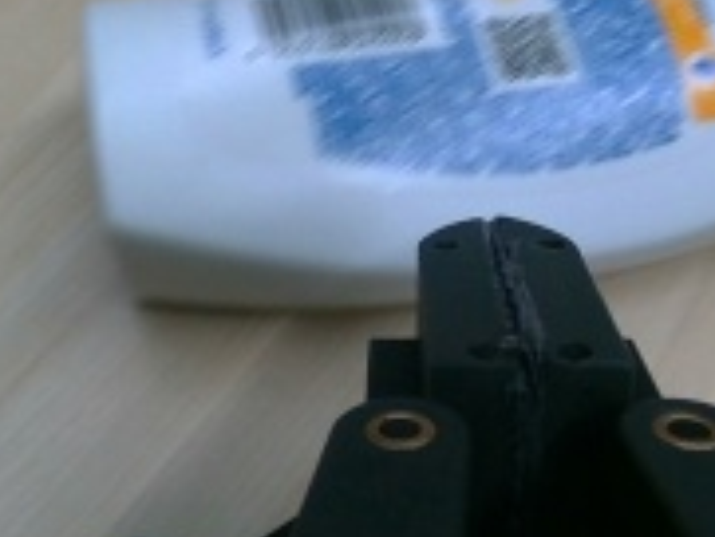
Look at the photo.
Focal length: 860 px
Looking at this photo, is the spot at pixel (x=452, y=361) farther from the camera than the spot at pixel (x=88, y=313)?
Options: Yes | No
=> No
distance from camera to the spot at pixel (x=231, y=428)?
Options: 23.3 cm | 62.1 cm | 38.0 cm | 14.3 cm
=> 14.3 cm
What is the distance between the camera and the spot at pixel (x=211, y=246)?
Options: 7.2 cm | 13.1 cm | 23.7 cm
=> 13.1 cm
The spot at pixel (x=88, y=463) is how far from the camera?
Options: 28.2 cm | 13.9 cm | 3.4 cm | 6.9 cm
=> 13.9 cm
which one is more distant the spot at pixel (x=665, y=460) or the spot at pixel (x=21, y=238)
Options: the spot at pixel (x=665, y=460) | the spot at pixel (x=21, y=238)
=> the spot at pixel (x=21, y=238)
